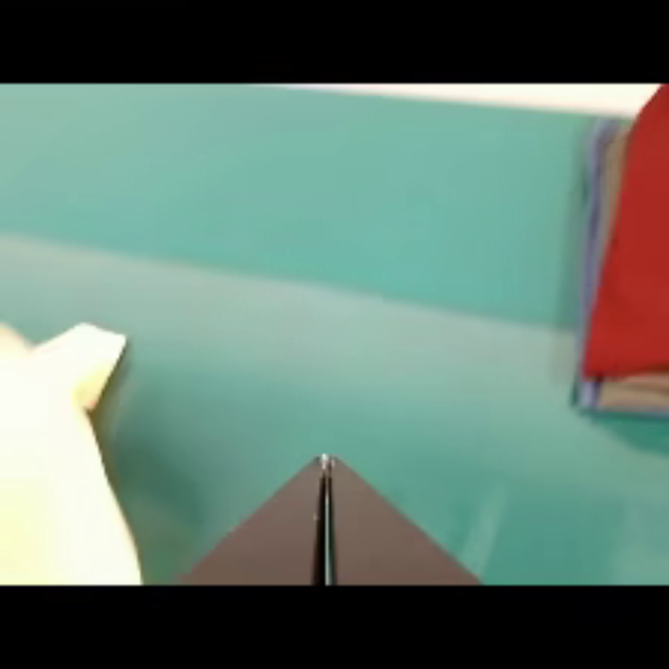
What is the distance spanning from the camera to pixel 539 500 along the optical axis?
585 mm

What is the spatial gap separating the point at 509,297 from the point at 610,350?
119 millimetres

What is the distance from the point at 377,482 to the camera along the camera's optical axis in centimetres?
61.4

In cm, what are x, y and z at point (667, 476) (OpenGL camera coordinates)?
(31.9, -8.9, -58.2)

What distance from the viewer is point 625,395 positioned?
606mm

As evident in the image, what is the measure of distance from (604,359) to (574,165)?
265 mm

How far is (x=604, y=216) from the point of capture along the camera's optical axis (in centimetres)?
65.5

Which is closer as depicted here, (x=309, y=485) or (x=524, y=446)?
(x=309, y=485)

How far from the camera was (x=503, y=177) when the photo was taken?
77.0 centimetres

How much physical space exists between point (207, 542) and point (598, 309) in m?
0.414

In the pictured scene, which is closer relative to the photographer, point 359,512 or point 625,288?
point 359,512

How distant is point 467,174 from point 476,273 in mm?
140

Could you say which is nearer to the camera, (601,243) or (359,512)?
(359,512)

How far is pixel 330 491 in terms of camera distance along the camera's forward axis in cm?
14.6

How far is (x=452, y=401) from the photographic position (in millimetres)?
644

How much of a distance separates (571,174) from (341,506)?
0.726 m

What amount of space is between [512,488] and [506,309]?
0.190 meters

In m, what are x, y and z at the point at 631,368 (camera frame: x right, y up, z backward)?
(0.299, 0.002, -0.602)

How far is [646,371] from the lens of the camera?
0.603 meters

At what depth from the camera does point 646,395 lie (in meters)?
0.598

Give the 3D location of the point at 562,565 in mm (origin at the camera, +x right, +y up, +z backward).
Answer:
(221, -158, -557)
